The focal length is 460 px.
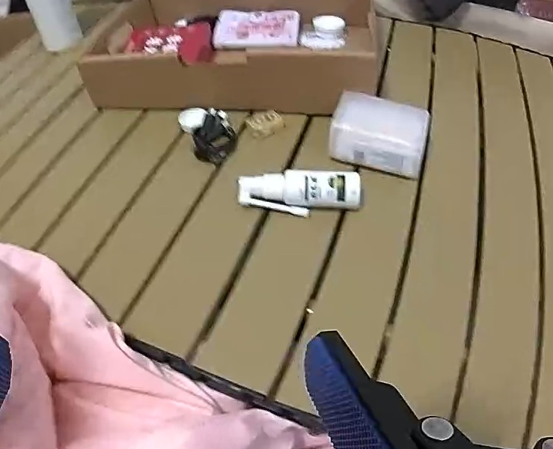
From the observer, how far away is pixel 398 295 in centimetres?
32.6

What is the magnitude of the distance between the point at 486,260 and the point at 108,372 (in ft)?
0.93

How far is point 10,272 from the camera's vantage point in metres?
0.28

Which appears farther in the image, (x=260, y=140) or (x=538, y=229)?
(x=260, y=140)

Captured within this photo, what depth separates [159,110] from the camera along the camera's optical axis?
47.9 cm

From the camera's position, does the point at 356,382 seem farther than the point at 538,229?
No

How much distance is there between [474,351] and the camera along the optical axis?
11.42 inches

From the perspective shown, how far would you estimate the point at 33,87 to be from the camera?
544 millimetres

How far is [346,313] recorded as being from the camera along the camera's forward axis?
316mm

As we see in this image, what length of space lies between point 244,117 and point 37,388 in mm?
325

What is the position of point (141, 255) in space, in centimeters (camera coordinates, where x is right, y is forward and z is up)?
(-10.5, 35.1, -2.5)

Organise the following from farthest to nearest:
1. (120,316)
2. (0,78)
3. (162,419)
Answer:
(0,78)
(120,316)
(162,419)

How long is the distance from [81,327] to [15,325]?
0.04 metres

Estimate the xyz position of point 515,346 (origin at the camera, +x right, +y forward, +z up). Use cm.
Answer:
(17.6, 28.9, -8.4)

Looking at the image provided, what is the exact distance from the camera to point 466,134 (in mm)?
432

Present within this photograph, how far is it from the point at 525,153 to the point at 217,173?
308mm

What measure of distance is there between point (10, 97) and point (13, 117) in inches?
2.28

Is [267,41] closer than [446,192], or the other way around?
[446,192]

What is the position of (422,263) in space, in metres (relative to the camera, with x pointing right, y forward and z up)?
(0.112, 0.339, -0.029)

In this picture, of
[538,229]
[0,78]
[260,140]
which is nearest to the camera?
[538,229]

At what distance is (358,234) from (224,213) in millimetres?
110

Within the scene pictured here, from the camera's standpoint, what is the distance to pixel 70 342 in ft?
0.87

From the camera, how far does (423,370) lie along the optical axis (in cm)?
28.5
